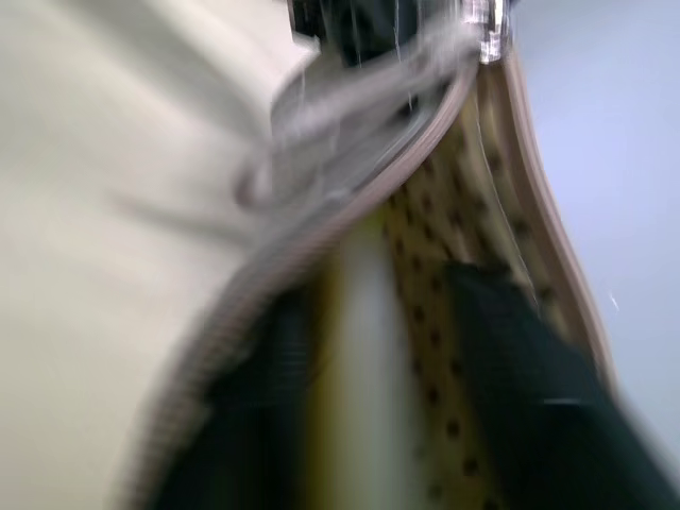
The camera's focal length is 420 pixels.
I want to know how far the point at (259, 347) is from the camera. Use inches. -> Around 2.8 inches.
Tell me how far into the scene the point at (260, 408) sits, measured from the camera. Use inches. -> It's about 2.5 inches away.
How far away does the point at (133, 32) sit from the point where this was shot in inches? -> About 10.1 inches.
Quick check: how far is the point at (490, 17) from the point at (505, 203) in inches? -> Around 1.4 inches, point to point.
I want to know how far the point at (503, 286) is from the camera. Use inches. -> Looks like 3.2 inches.
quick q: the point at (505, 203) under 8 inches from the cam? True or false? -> True
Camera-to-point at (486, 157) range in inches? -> Estimated at 3.5 inches.
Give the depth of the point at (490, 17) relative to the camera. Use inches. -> Depth: 3.1 inches.
